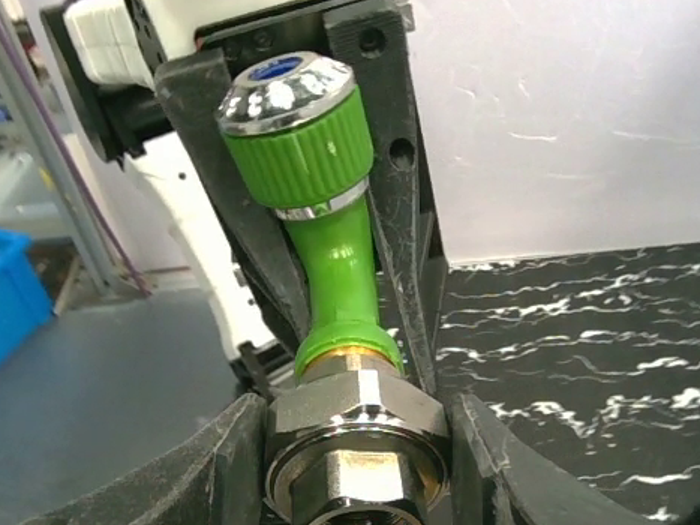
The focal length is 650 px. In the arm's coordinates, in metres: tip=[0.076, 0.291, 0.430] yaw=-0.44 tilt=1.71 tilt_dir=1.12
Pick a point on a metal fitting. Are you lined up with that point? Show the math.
Metal fitting: at (357, 426)
Spot straight below the gripper: (358, 409)
Offset right in the picture ≈ 0.002 m
Offset up in the picture ≈ -0.018 m
Picture right, in the arm's axes = (cos(yaw), sin(yaw)) = (cos(-0.44), sin(-0.44)) = (0.905, -0.426)
Picture up, in the arm's axes = (-sin(yaw), cos(yaw)) = (0.426, 0.905)
Move = offset right · picture right + offset up · picture up = 0.002 · (0.905, -0.426) + (-0.018) · (0.426, 0.905) = (-0.006, -0.017) m
New position = tip + move = (0.076, 0.291) + (-0.006, -0.017) = (0.070, 0.274) m
Length of the move = √((-0.006)² + (-0.017)²) = 0.018 m
Lined up (within 0.02 m)? 0.018 < 0.02, so yes
